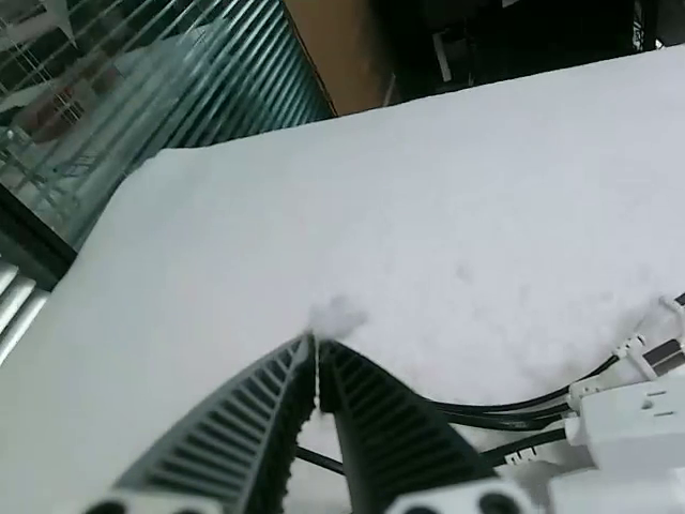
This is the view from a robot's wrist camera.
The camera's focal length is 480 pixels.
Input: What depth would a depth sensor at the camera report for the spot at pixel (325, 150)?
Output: Somewhere near 48.9 centimeters.
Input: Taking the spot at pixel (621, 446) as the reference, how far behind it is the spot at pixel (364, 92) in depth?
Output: Roughly 113.0 centimeters.
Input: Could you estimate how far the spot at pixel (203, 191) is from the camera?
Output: Approximately 52.7 centimeters.
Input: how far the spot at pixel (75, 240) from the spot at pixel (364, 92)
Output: Roughly 91.2 centimeters in a straight line.
